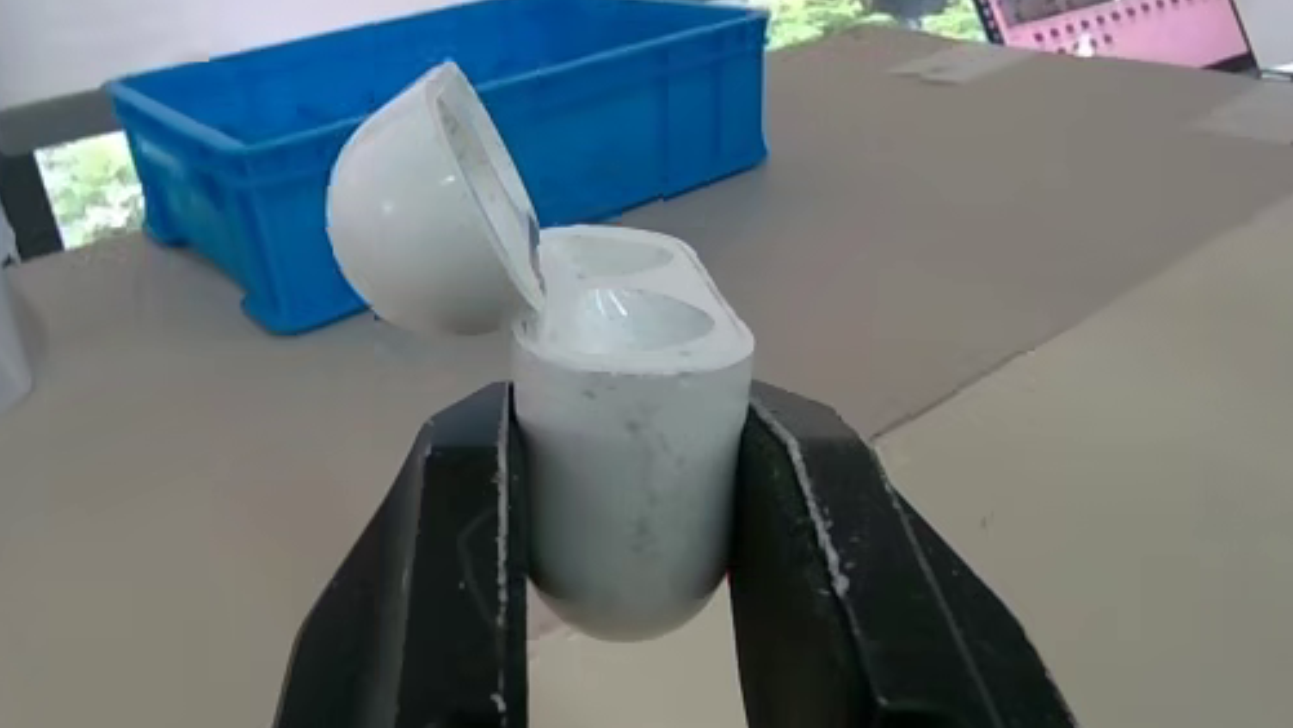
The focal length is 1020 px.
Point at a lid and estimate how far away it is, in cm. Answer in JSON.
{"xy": [432, 228], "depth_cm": 8.2}
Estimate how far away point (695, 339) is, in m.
0.083
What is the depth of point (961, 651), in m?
0.062
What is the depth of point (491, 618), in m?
0.063
